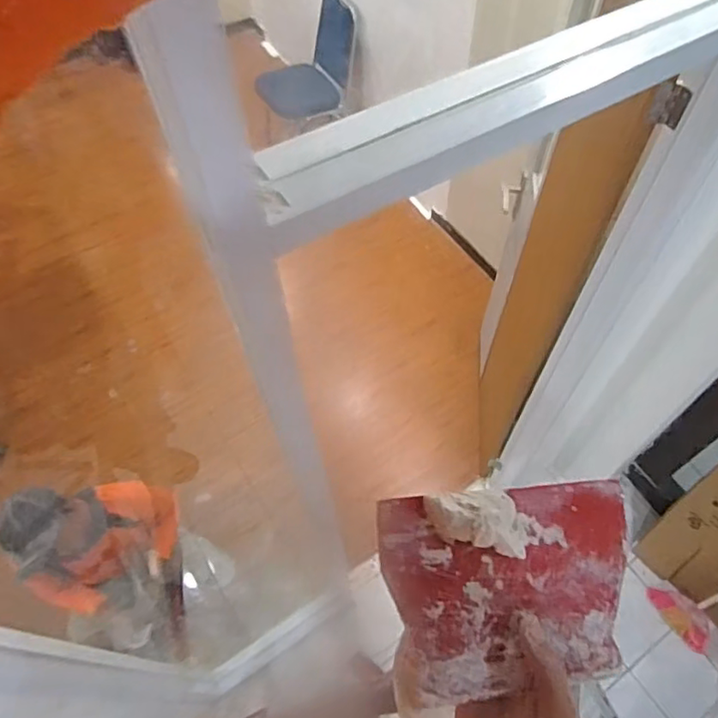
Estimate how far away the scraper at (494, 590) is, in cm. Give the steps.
Endpoints: (378, 559), (627, 559)
Physical span ≈ 16.2 cm
Span in pixels = 627 - 378 = 249 px
Focal length ≈ 590 px
Depth = focal length · physical span / span in pixels = 590 · 16.2 / 249 = 38.4 cm
